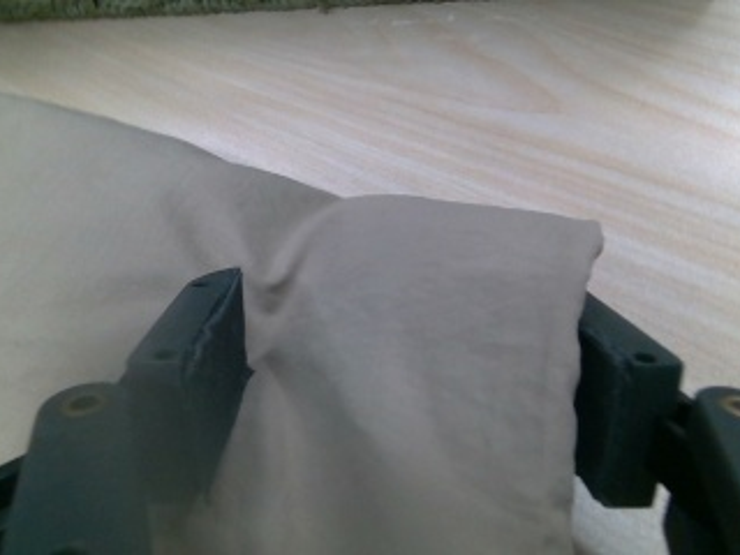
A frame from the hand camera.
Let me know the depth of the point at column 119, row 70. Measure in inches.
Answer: 7.4 inches.
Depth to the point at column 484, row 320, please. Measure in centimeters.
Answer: 9.6 centimeters.
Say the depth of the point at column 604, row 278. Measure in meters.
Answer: 0.129 meters.
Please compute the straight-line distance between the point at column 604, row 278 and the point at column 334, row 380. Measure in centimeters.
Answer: 7.5 centimeters.
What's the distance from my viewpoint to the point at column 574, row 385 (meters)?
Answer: 0.085 meters.
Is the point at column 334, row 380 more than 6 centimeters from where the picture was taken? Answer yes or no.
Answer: Yes.
